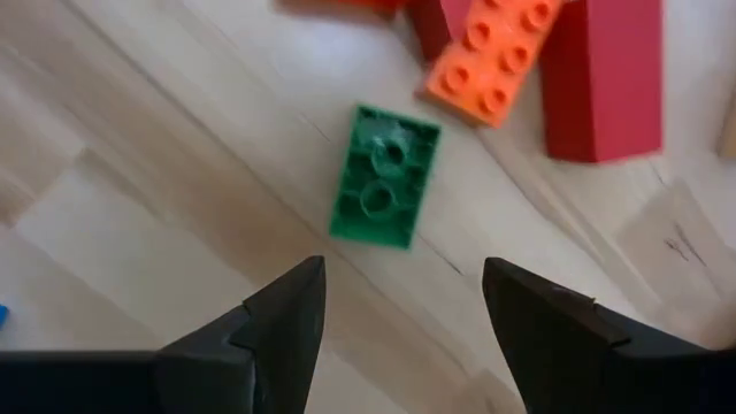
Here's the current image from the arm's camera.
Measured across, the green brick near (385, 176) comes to 3 centimetres.
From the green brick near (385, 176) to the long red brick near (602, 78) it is 8 centimetres.
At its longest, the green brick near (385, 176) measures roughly 5 centimetres.
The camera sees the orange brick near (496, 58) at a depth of 13 centimetres.
